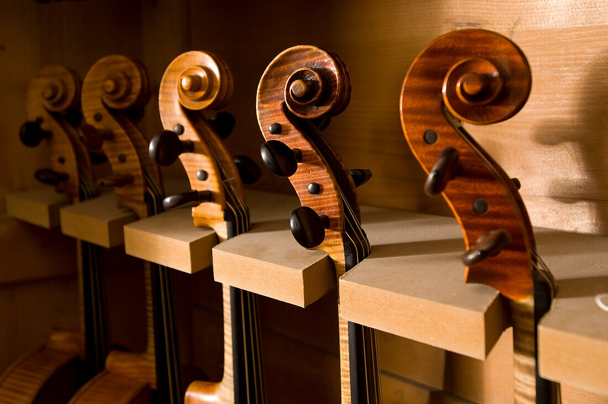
* **the wooden support block at (421, 286) depth from viewpoint:** 350 mm
* **distance from camera to the tuning peg at (487, 246):** 326 mm
* **further back: pixel (595, 67) or pixel (339, 43):** Pixel (339, 43)
* **depth of pixel (61, 120):** 569 mm
* **point-to-point distance the black tuning peg at (187, 199)–the wooden support block at (421, 286):** 151 mm
* **deeper object, the black tuning peg at (187, 199) vs pixel (105, 124):** Pixel (105, 124)
* **distance between pixel (61, 120) and the tuning peg at (487, 246):** 367 mm
